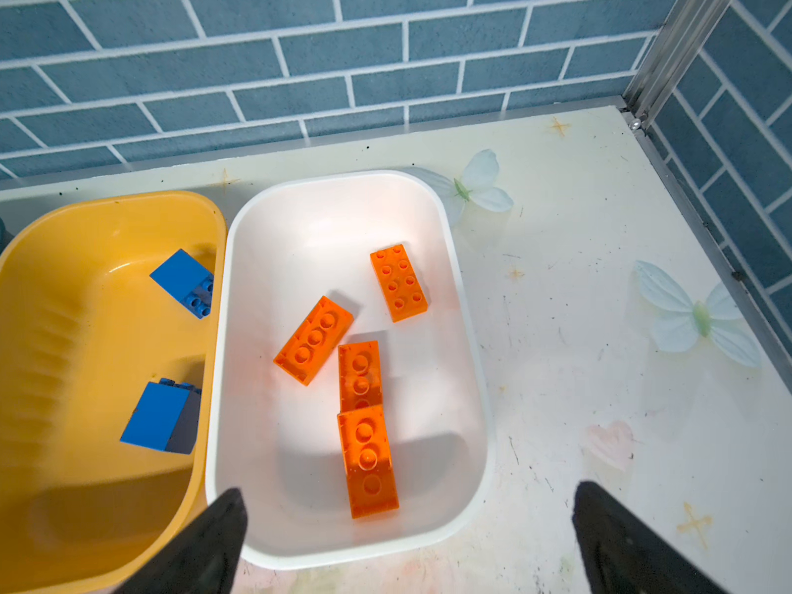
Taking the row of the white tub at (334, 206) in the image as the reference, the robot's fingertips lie below it.
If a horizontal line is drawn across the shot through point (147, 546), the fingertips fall above it.
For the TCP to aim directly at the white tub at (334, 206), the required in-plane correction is 58 millimeters to the left and 31 millimeters up.
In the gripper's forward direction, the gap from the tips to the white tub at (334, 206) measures 237 millimeters.
